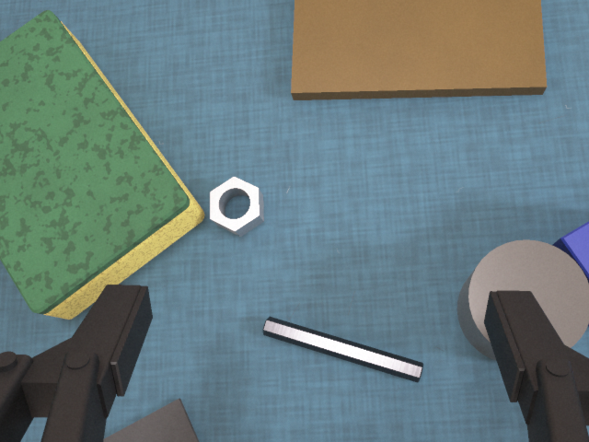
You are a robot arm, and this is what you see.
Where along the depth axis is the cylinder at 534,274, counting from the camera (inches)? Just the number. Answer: 8
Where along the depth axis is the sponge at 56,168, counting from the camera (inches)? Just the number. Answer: 10
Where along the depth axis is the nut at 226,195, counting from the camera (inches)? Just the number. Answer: 10
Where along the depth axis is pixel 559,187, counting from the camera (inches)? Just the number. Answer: 9
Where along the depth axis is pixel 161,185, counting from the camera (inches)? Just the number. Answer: 9
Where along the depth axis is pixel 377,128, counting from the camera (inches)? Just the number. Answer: 10
